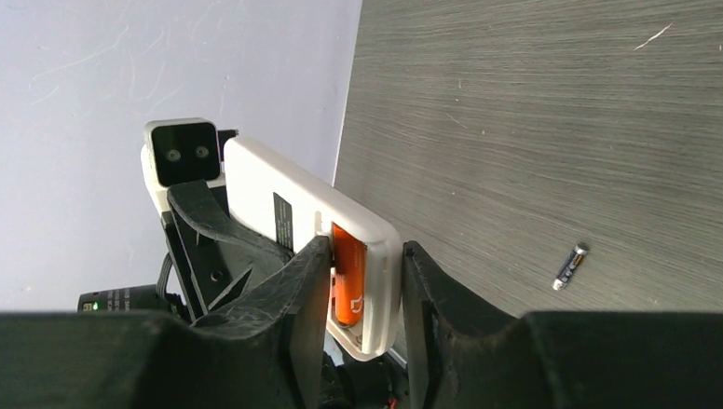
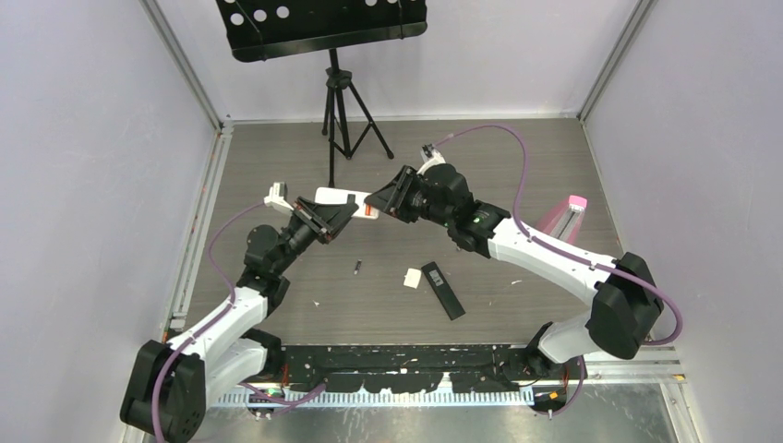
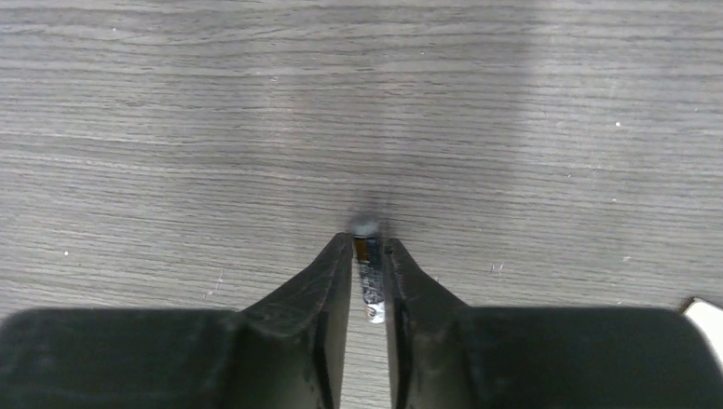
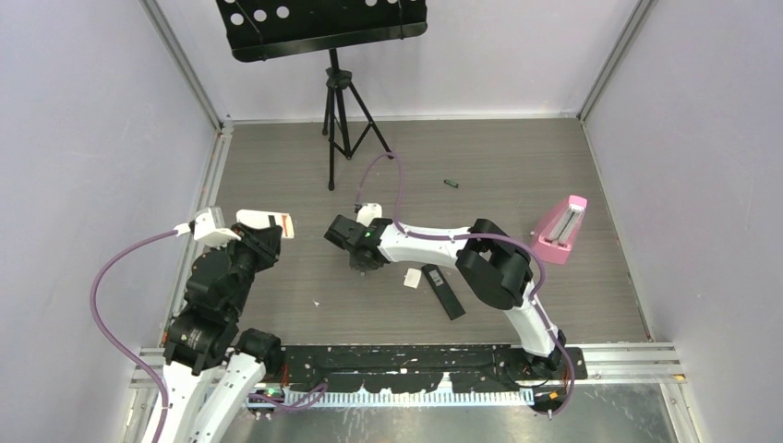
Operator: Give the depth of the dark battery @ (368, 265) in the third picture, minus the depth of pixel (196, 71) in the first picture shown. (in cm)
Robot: -44.5 cm
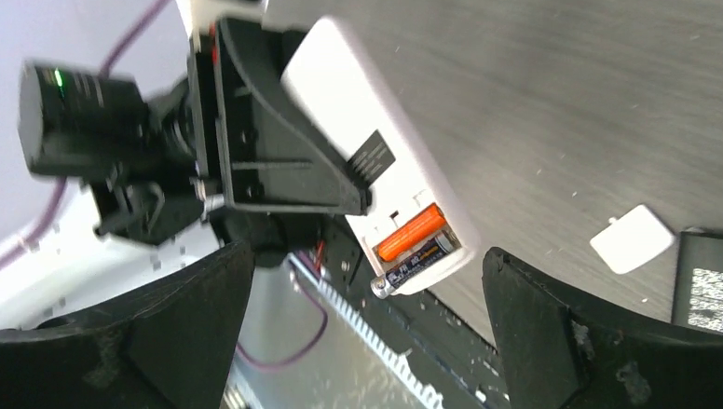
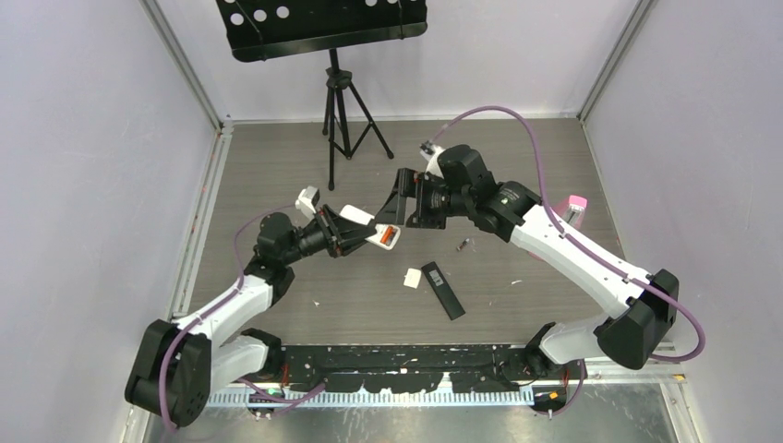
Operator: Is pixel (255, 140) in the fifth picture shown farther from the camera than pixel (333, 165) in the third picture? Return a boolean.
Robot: true
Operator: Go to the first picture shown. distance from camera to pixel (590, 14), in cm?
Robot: 31.3 cm
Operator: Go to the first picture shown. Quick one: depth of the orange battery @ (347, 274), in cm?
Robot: 13.9 cm
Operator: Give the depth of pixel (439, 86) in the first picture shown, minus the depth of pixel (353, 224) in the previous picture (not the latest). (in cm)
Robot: 26.6 cm
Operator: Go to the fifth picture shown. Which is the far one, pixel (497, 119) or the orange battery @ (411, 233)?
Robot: pixel (497, 119)
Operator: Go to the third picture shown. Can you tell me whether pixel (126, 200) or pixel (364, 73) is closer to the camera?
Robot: pixel (364, 73)
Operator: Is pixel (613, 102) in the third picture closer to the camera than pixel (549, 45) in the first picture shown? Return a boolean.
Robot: true
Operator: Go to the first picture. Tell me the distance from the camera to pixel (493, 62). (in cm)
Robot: 39.5 cm
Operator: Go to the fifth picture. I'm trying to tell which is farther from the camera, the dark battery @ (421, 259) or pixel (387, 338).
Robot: pixel (387, 338)
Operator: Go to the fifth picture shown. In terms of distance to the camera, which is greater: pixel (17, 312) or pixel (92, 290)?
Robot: pixel (92, 290)
